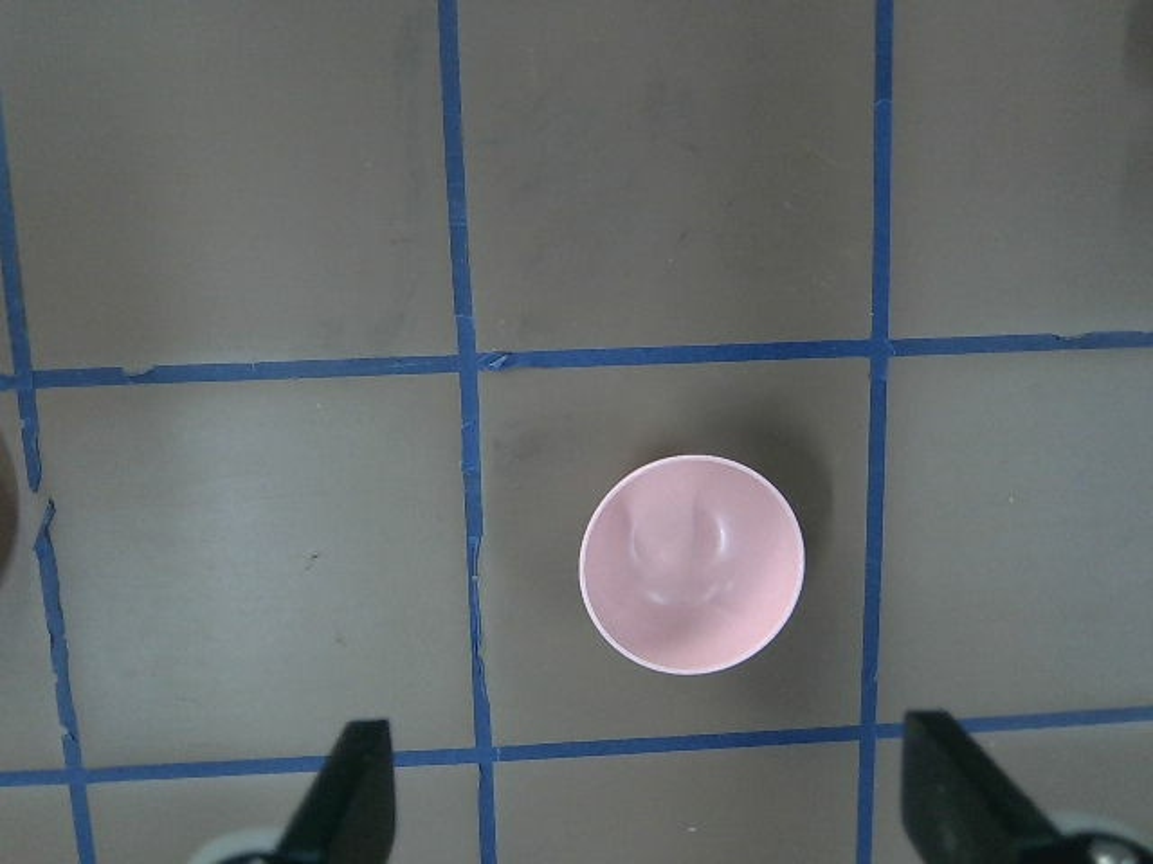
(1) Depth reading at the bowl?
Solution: 19.3in
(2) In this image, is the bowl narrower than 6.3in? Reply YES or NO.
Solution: YES
